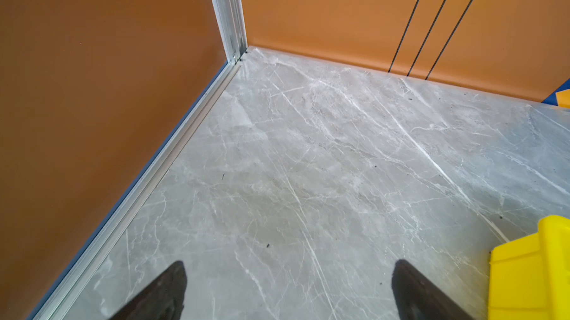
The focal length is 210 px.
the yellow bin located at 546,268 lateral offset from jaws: Right 19.7 centimetres.
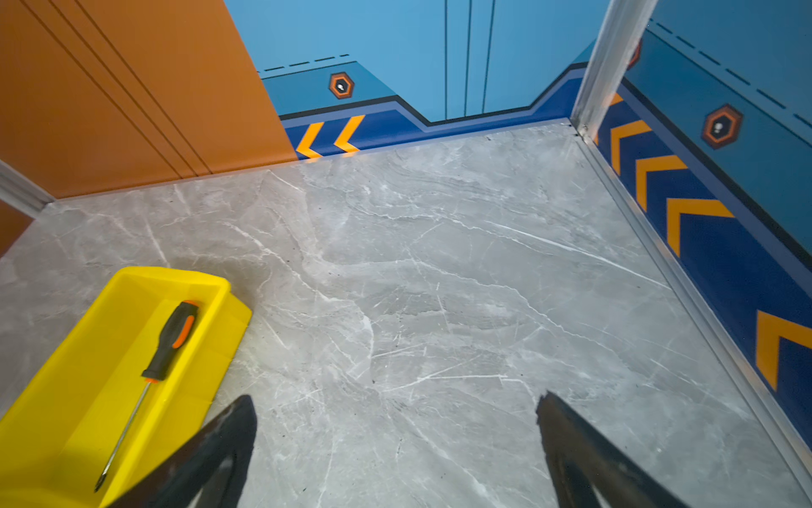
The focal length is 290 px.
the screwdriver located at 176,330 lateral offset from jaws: Left 28.6 centimetres.
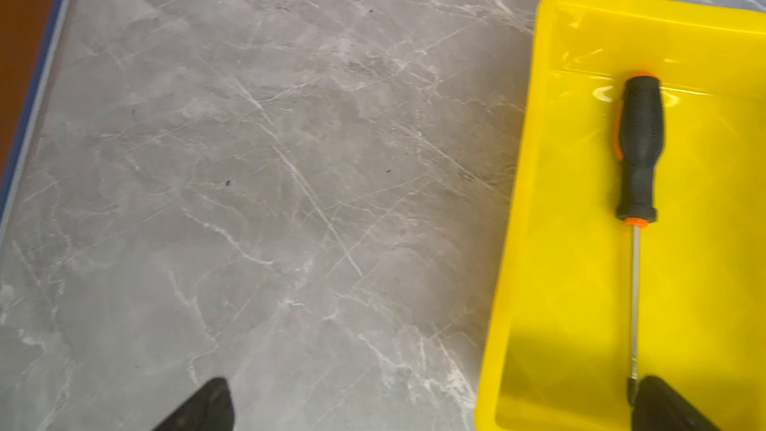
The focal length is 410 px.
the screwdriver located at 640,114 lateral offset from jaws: Right 13.7 centimetres.
